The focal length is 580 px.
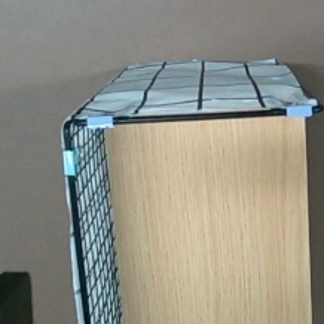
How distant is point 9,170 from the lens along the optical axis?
0.609m

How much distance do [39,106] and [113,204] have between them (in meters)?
0.204

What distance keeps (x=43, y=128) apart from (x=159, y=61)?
0.134 meters

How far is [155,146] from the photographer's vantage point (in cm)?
40.6

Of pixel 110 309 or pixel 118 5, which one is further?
pixel 118 5

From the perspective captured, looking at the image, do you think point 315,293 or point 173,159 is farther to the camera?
point 315,293

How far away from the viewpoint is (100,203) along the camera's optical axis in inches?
16.24

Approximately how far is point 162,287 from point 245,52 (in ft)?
0.816

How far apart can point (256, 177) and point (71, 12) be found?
26.8 centimetres

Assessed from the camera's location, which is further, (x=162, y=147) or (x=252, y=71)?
(x=252, y=71)

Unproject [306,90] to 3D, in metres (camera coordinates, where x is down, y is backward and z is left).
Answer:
(-0.072, -0.563, -0.145)

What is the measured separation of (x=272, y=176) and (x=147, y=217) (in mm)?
94

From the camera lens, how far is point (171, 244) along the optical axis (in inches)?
16.80

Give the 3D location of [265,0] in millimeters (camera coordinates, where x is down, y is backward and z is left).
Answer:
(-156, -540, -100)

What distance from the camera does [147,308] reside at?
1.442 feet

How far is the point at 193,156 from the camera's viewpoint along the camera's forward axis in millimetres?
404

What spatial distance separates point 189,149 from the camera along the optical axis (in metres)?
0.403

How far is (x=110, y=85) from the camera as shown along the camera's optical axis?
1.711 feet

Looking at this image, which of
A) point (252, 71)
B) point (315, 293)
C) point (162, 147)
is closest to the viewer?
point (162, 147)

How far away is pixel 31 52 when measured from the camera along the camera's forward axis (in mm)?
576

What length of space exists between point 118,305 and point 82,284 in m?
0.073

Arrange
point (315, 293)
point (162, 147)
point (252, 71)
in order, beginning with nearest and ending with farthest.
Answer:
1. point (162, 147)
2. point (252, 71)
3. point (315, 293)

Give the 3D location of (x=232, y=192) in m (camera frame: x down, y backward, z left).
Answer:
(0.021, -0.412, -0.051)
